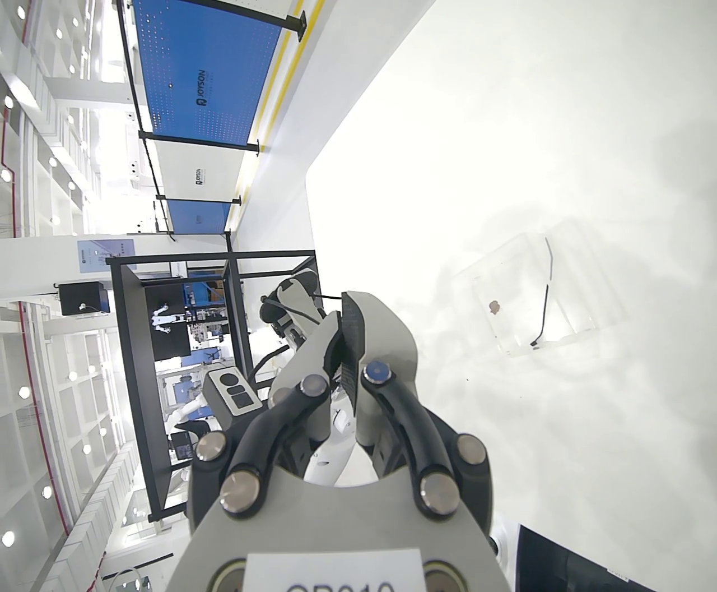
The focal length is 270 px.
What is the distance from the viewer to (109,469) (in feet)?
11.906

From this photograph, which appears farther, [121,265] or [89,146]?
[89,146]

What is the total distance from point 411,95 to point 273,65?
7.321ft

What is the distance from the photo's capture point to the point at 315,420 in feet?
0.266

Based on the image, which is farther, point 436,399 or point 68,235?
point 68,235

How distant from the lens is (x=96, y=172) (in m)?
3.550

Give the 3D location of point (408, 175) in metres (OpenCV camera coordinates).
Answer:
(0.076, -0.166, 0.368)

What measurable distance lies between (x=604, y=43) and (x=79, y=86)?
4807mm

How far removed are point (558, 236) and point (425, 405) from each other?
28.3 cm

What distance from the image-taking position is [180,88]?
5.941ft

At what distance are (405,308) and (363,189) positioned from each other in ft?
0.732

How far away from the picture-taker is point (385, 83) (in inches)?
15.16

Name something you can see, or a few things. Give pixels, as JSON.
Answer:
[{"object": "zip tie", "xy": [329, 296]}]

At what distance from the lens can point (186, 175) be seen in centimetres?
281.0

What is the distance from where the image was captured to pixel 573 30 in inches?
7.26

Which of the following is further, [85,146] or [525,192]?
[85,146]

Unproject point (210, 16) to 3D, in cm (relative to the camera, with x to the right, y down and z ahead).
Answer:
(-86.7, -169.3, 143.6)

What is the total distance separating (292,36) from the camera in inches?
67.97
